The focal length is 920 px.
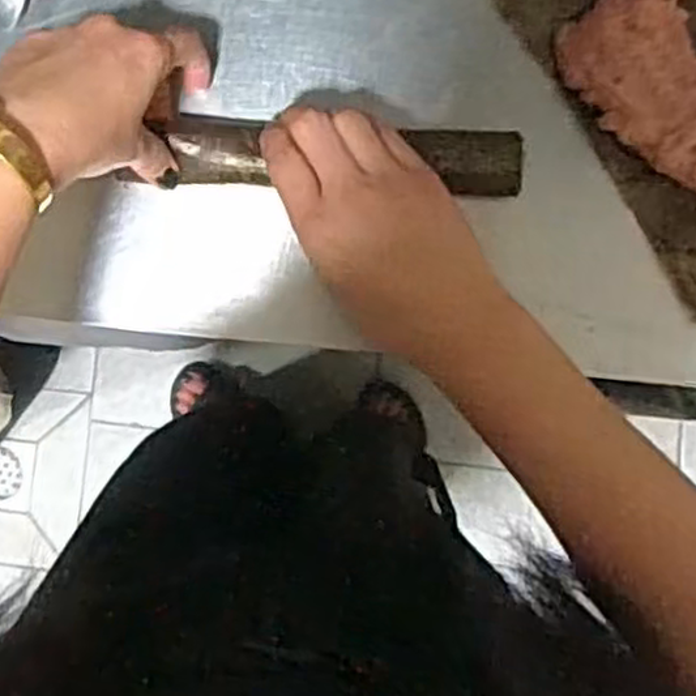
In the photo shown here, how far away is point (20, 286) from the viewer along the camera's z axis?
1006 mm

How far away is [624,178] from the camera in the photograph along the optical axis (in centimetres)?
48.5

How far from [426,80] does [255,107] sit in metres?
0.091

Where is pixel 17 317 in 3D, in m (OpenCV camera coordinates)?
(-0.374, -0.033, 1.011)

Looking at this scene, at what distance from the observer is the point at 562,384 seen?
400 mm

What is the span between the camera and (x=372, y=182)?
404mm

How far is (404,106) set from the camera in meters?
0.480

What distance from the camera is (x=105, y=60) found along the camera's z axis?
0.374 m

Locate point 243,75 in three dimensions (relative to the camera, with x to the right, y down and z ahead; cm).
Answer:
(-5.6, -14.6, 47.5)

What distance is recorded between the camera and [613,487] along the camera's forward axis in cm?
39.3

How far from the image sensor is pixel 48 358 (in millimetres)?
1283

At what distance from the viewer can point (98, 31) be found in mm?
383

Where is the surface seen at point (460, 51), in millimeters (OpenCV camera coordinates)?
(59, -156, 479)

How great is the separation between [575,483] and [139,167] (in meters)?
0.241
